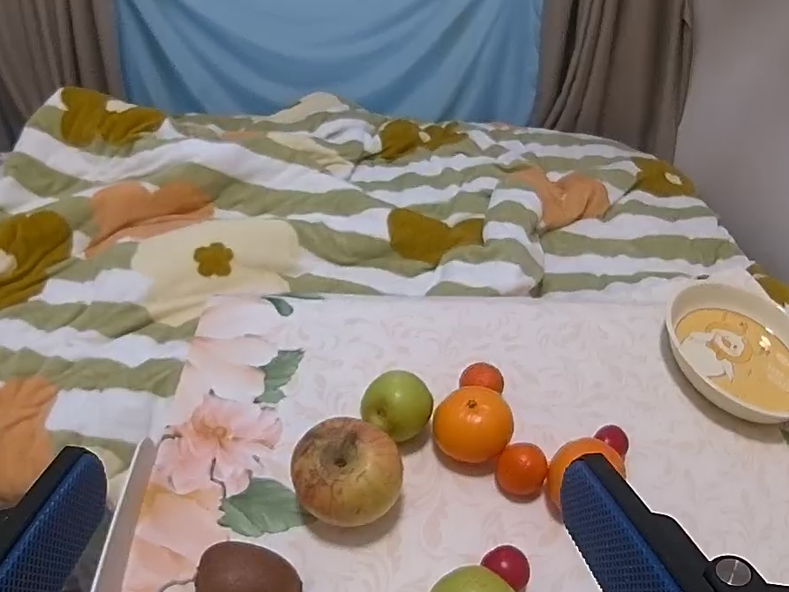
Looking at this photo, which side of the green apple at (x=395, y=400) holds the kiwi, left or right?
left

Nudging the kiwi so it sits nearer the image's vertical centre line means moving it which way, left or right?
right

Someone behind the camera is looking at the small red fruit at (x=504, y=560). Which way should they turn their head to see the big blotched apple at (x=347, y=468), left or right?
left

